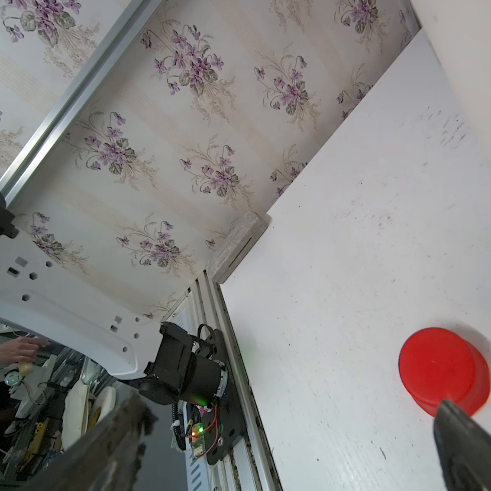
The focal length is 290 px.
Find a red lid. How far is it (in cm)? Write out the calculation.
Location: (444, 371)
Edge pixels: (416, 401), (472, 345)
Size in pixels = √((472 − 416)² + (401 − 345)²) = 79 px
Actual size ≈ 6.5 cm
Depth = focal length × actual size / size in pixels = 290 × 6.5 / 79 = 23.9 cm
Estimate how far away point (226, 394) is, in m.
0.437
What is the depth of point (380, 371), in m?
0.314
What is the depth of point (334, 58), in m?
0.641
